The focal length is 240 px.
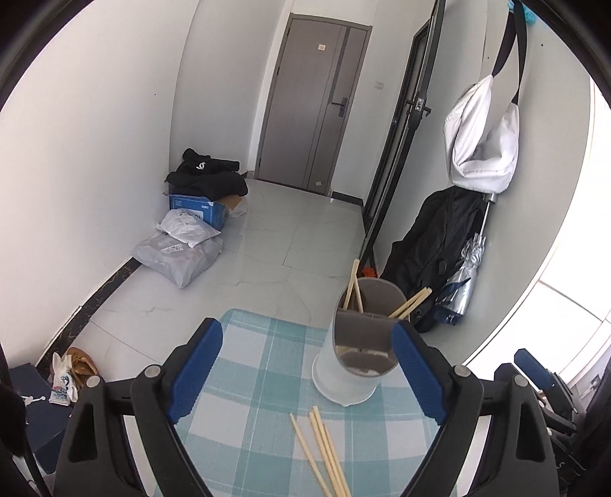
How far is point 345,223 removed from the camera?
2.003m

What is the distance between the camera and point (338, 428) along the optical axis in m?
0.287

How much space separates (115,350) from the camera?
622 millimetres

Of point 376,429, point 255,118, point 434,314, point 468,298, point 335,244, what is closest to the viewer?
point 376,429

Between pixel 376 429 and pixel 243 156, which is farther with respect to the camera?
pixel 243 156

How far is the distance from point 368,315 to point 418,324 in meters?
0.371

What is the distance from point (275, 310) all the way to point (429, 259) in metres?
0.708

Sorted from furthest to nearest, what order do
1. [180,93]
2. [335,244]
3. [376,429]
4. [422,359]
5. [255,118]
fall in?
1. [255,118]
2. [335,244]
3. [180,93]
4. [376,429]
5. [422,359]

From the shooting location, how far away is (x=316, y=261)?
55.72 inches

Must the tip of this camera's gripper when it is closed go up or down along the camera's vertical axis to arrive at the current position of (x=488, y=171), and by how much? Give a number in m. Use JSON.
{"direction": "up", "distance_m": 0.218}

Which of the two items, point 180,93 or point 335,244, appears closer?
point 180,93

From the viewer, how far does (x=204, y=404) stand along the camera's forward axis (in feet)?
0.889

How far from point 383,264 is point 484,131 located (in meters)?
0.925

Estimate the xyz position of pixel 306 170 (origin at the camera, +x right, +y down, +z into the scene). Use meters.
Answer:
(0.018, -0.972, 2.398)

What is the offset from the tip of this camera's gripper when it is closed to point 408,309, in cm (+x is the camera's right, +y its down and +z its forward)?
(14.3, 3.1, 16.9)

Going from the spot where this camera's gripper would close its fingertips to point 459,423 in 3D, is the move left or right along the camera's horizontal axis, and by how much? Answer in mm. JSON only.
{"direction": "right", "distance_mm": 45}

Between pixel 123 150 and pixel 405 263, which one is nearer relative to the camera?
pixel 405 263

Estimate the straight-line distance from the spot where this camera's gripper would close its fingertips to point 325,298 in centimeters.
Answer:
104.5

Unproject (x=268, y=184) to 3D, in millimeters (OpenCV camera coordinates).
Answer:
(-396, -836, 2447)

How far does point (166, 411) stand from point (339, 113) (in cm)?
249.9

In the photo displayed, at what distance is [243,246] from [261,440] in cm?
121.4

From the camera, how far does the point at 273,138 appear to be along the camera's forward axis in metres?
2.246

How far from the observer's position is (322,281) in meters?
1.265

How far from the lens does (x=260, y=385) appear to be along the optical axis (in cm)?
32.6

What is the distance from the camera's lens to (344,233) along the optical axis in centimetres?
182.0

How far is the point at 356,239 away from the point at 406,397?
59.22 inches

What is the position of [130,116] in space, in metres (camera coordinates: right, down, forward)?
(-0.722, -0.598, 0.629)
